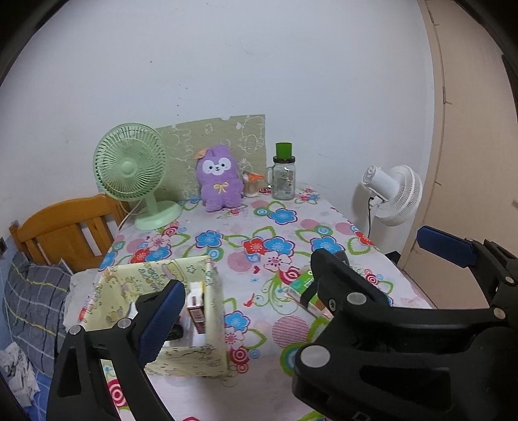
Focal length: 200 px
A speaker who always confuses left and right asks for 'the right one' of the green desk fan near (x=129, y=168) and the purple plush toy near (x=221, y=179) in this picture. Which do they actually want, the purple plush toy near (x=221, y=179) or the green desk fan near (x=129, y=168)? The green desk fan
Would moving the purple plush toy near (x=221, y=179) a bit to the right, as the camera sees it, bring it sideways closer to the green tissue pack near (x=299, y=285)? Yes
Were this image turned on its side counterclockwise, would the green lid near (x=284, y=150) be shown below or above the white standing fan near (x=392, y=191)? Below
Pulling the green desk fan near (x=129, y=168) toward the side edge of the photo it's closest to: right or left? Left
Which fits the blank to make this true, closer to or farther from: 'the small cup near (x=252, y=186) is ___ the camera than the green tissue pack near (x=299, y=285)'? Farther from
